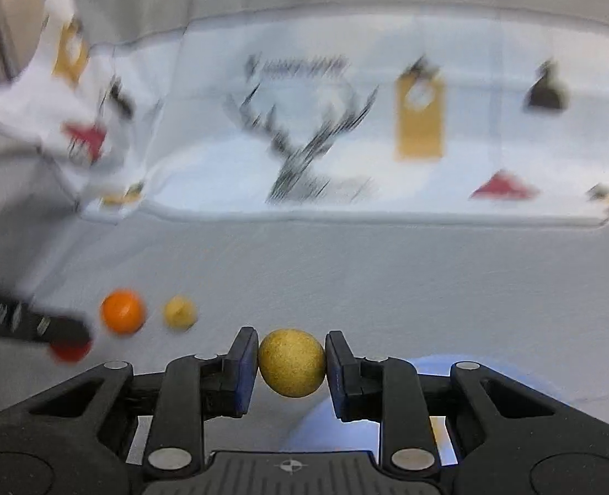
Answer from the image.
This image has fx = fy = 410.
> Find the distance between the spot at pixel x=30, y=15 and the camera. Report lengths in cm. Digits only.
71.9
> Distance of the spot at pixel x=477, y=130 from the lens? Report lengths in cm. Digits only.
47.8
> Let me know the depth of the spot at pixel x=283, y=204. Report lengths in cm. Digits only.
46.3
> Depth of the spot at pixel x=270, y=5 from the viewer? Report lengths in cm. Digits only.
44.9
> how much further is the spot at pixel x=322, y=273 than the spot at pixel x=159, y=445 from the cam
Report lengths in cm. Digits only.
31.0
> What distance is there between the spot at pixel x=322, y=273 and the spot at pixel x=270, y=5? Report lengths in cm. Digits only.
33.9
